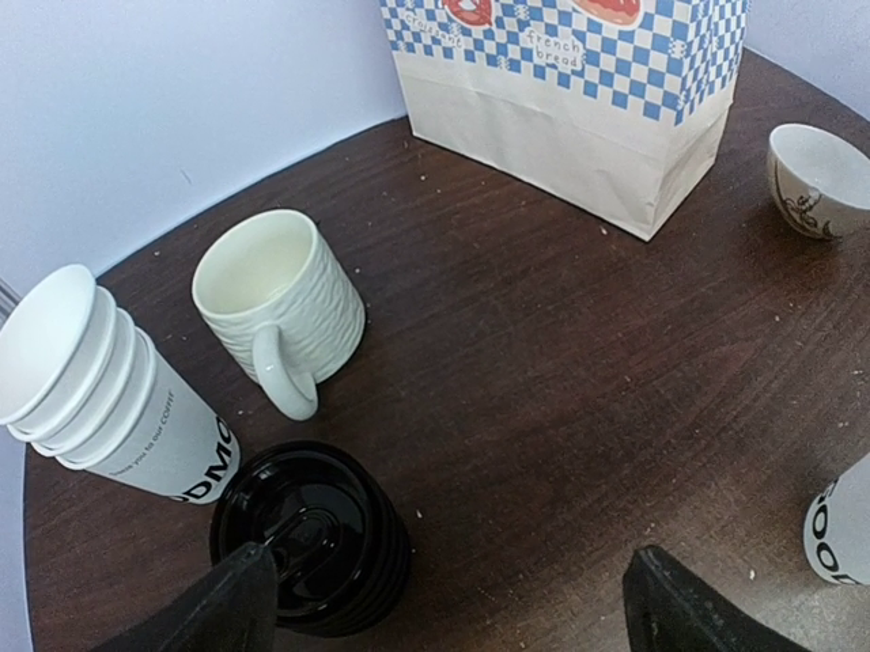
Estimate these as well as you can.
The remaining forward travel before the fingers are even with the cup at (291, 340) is 176mm.
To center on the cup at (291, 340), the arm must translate left.
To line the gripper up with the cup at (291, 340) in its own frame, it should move 96mm to the left and 23mm down.
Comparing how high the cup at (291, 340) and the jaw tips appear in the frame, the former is higher.
